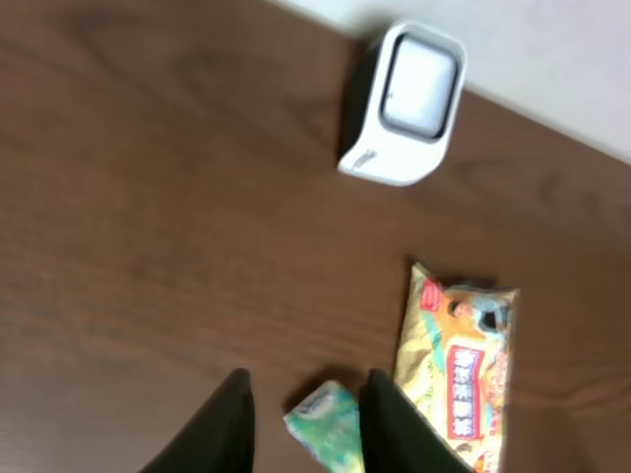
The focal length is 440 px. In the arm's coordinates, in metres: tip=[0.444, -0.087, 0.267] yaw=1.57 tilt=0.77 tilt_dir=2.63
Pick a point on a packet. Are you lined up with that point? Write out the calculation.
Packet: pixel (453, 353)
Going straight down, the gripper lands at: (147, 344)
Gap right in the image ≈ 0.261 m
Gap up in the image ≈ -0.008 m
Image right, in the arm's axes = (cos(yaw), sin(yaw)) = (cos(1.57), sin(1.57)) = (0.001, 1.000)
Image up, in the arm's axes = (-sin(yaw), cos(yaw)) = (-1.000, 0.001)
Move = gap right * image right + gap up * image up = 0.261 * (0.001, 1.000) + (-0.008) * (-1.000, 0.001) = (0.008, 0.261) m
New position = tip + move = (0.444, -0.087) + (0.008, 0.261) = (0.452, 0.174) m
Length of the move = sqrt(0.008^2 + 0.261^2) = 0.261 m
Lined up (within 0.02 m)? 0.261 >= 0.02, so no
